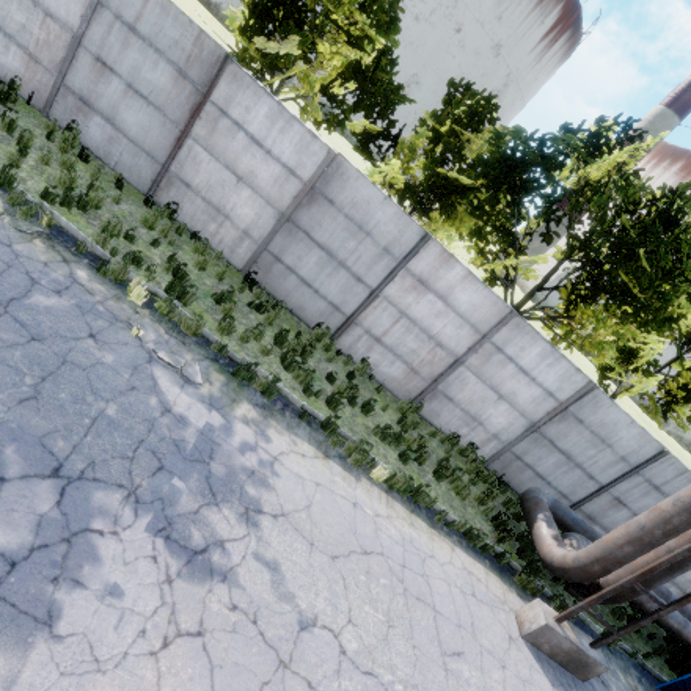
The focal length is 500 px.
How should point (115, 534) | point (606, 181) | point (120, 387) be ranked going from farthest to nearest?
point (606, 181) > point (120, 387) > point (115, 534)

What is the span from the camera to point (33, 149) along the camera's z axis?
10121 millimetres

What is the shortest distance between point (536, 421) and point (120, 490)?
11.5m

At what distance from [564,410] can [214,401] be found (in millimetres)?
9744

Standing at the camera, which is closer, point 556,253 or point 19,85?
point 19,85

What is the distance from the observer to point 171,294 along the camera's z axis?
9.22m

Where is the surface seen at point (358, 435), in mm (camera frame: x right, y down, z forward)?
(258, 1994, 10875)

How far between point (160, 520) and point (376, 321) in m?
8.43

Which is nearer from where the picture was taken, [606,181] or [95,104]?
[95,104]

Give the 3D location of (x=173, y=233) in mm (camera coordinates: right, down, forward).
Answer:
(-4121, -2636, 11838)

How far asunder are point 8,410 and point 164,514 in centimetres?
215

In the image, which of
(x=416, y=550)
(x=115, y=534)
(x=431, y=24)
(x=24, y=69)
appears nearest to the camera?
(x=115, y=534)

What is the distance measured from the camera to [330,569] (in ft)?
23.7

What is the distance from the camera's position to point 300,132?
11295 millimetres

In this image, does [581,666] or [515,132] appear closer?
[581,666]

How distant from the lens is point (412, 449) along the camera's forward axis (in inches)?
443

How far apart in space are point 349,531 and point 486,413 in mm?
7084

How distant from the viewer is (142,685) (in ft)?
14.2

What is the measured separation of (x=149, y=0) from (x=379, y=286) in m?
7.83

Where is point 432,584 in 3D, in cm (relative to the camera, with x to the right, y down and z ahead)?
(151, 423, 873)

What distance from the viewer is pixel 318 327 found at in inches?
522

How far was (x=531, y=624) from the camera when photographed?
9.49 meters

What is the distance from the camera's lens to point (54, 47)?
1105cm
